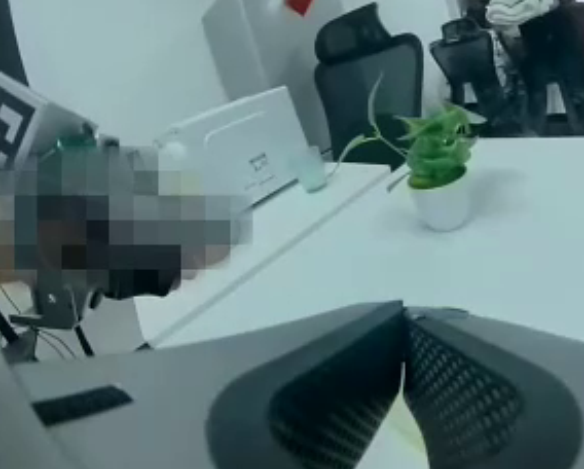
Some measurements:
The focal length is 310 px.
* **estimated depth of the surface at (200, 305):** 0.548m
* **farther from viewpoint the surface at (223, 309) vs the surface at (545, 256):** the surface at (223, 309)
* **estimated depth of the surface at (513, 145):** 0.549m
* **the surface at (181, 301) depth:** 0.578m
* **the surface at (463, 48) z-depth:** 1.666m
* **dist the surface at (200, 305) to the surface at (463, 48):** 2.221m
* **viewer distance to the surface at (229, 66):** 1.410m
